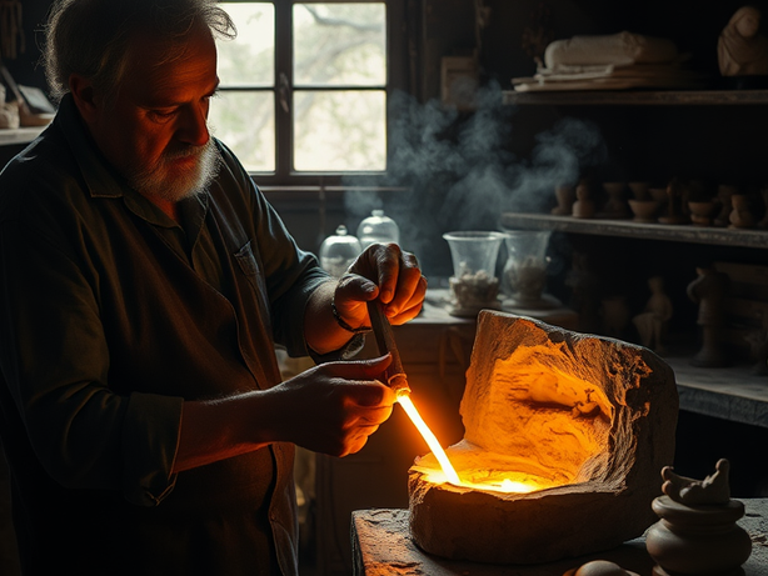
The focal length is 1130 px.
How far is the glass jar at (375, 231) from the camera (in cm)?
448.0
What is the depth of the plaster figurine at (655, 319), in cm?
430.1
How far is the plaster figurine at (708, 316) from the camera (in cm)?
409.8
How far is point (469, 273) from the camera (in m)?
4.262
